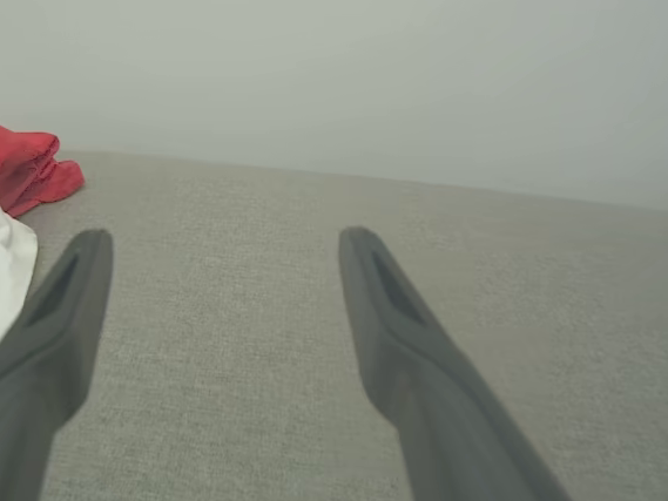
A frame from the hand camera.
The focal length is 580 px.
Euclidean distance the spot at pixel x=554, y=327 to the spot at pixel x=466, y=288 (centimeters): 5
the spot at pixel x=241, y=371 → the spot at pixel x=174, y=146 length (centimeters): 50
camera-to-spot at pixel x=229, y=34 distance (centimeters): 65
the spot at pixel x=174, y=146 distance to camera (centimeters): 72
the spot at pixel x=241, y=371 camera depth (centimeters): 29
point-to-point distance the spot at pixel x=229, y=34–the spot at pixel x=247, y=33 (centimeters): 2
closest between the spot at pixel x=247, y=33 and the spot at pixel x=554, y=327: spot at pixel x=554, y=327
